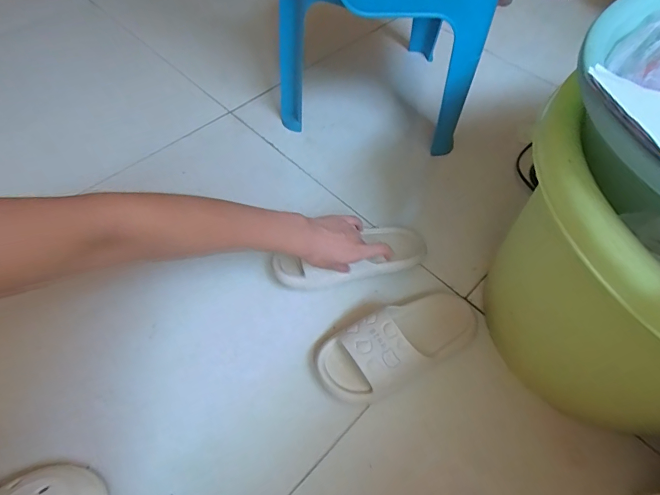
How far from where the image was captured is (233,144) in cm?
77.4

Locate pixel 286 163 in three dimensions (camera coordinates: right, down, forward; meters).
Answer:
(-0.085, -0.165, 0.753)

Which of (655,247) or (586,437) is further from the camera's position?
(586,437)

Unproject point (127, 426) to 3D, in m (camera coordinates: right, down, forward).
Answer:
(-0.261, 0.230, 0.497)

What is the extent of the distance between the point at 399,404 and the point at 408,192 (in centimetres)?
39.8

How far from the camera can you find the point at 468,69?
2.079 ft

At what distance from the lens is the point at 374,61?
0.98 m

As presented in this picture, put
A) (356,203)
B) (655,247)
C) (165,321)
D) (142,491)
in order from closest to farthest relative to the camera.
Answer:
(655,247)
(142,491)
(165,321)
(356,203)

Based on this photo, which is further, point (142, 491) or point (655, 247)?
point (142, 491)

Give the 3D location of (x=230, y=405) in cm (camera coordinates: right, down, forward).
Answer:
(-13.3, 21.1, 51.5)

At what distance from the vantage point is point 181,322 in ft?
1.86

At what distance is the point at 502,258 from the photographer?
0.56 m

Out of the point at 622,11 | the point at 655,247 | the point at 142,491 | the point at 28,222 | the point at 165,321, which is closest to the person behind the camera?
the point at 28,222

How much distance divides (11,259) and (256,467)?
37.8cm

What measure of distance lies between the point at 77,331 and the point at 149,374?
0.14 m

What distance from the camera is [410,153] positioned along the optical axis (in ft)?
2.54

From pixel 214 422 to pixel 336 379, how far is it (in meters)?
0.17

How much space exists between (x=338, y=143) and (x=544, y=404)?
562 mm

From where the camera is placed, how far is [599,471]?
48.3cm

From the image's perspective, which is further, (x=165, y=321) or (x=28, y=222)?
(x=165, y=321)

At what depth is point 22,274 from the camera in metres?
0.23

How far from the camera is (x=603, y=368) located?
49.7cm

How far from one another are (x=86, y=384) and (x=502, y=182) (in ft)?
2.52
